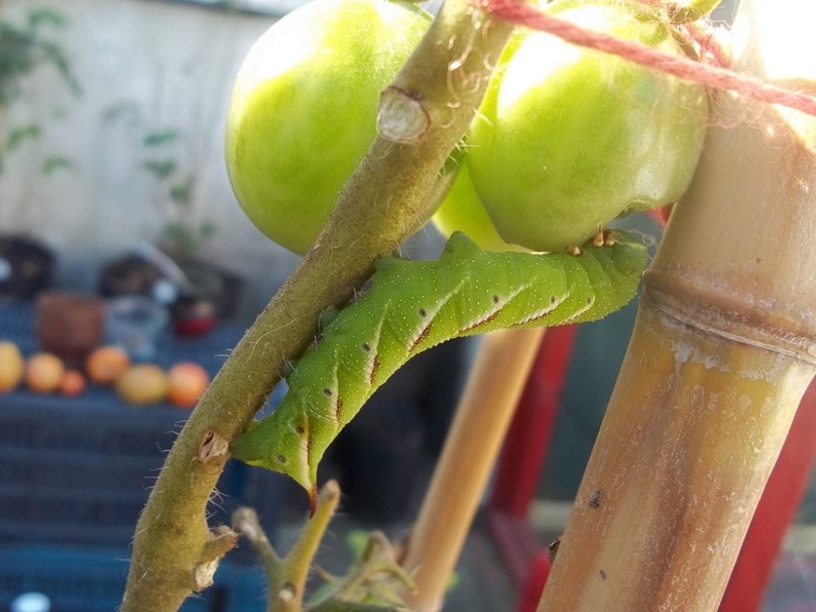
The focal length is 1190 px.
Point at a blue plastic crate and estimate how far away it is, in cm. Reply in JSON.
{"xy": [56, 451], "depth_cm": 119.9}
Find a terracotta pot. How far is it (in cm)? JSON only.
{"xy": [70, 324], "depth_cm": 127.9}
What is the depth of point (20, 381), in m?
1.229
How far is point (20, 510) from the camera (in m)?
1.183
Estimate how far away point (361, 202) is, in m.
0.447
